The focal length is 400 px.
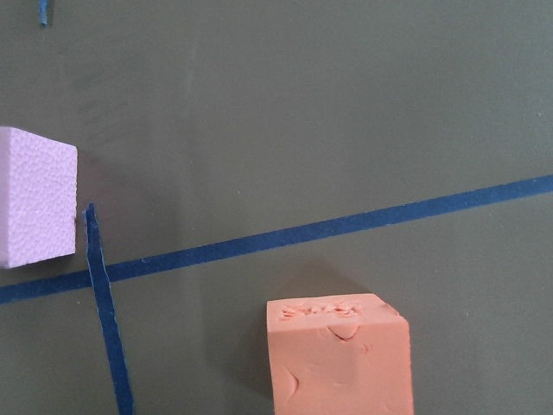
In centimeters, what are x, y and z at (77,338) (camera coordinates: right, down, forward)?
(-11.2, 7.2, 22.6)

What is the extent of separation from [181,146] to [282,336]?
0.396ft

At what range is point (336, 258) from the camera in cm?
23.1

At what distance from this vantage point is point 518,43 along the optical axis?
0.766ft

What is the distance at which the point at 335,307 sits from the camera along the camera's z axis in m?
0.204

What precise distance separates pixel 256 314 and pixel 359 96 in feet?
0.453

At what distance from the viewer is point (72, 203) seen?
222 millimetres

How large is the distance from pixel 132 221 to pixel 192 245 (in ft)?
0.118

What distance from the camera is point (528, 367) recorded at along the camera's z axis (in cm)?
23.4

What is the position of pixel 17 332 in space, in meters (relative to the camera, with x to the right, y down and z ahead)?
(-0.146, 0.069, 0.225)

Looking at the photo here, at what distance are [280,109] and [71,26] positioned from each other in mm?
127

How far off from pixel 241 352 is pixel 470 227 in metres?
0.150

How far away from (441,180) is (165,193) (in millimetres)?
159

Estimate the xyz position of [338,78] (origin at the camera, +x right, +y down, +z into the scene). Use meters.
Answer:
(0.035, -0.075, 0.231)

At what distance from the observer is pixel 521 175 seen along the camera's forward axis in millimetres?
234

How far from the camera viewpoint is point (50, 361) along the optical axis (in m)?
0.225

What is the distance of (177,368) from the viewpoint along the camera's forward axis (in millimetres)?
228

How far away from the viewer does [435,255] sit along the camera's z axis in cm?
23.2
